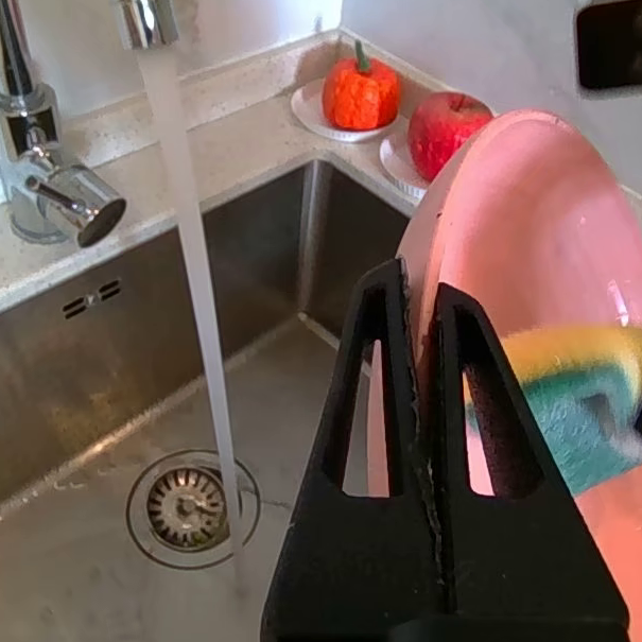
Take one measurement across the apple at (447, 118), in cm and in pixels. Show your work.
Actual size ≈ 7.1 cm
Edge pixels: (411, 156), (469, 97)
Apparent size = √((469 − 411)² + (156 − 97)²) = 83 px
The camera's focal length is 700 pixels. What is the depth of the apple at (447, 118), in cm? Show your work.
Distance = focal length × actual size / apparent size = 700 × 7.1 / 83 = 59.9 cm
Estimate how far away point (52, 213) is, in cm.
46.0
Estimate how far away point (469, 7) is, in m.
0.622
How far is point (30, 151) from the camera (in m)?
0.474
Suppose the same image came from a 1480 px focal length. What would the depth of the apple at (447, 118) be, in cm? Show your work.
Distance = focal length × actual size / apparent size = 1480 × 7.1 / 83 = 126.6 cm
